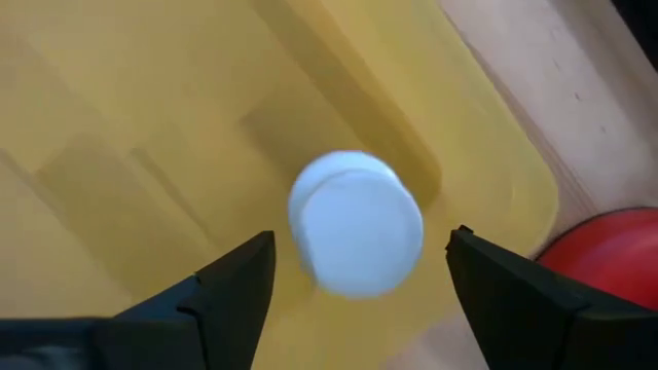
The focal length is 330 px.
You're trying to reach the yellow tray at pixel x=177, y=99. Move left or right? Left.
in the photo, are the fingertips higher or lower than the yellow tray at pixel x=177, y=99 Lower.
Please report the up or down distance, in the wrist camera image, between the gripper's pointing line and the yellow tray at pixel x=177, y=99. Up by 0.039 m.
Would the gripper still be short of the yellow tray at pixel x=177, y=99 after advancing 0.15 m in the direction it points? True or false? False.
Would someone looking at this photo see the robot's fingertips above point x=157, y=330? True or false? True.
